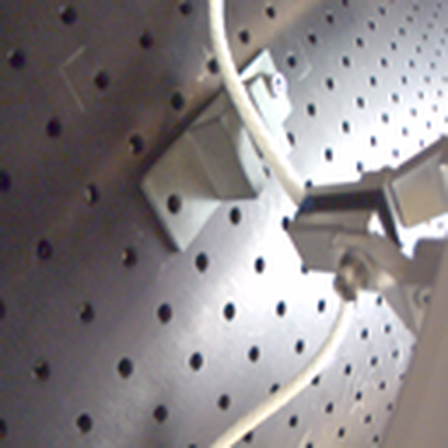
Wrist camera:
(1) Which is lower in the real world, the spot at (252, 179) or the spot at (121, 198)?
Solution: The spot at (121, 198).
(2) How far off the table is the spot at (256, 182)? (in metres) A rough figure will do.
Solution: 0.03 m.
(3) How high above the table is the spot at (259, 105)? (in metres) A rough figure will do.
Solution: 0.03 m.
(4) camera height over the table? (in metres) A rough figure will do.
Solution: 0.14 m.
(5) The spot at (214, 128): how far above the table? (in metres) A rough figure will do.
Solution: 0.02 m.
